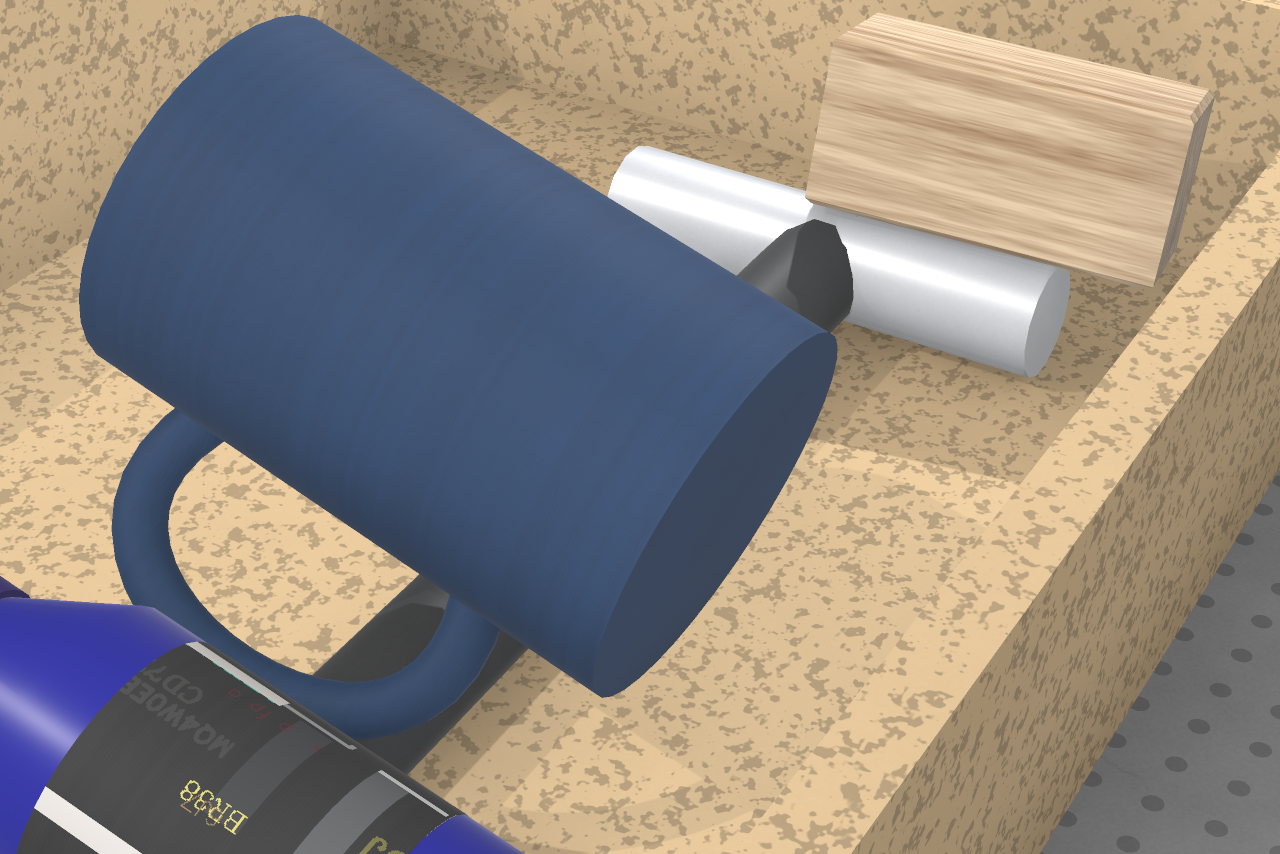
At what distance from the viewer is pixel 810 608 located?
1.503ft

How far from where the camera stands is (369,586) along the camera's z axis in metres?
0.46

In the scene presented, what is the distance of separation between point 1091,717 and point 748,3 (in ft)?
0.83

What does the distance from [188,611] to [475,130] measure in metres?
0.10

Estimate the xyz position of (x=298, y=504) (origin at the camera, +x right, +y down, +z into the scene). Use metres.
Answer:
(-0.072, 0.016, 0.485)

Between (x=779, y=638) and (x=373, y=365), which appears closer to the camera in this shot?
(x=373, y=365)

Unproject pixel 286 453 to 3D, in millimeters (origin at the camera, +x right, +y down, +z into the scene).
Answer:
(-58, 4, 375)

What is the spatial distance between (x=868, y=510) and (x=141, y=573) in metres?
0.16

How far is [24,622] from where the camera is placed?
1.150 feet

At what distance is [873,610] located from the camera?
1.502ft

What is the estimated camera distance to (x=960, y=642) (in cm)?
34.0

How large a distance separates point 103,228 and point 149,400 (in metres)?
0.15

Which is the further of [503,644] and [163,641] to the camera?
[503,644]

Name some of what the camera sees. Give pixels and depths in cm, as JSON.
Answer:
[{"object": "block", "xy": [1008, 147], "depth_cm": 50.9}]

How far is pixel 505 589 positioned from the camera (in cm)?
36.2

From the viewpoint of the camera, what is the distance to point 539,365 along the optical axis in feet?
1.16

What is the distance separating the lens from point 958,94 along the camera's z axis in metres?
0.51

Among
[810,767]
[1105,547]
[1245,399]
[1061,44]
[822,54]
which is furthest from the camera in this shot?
[822,54]
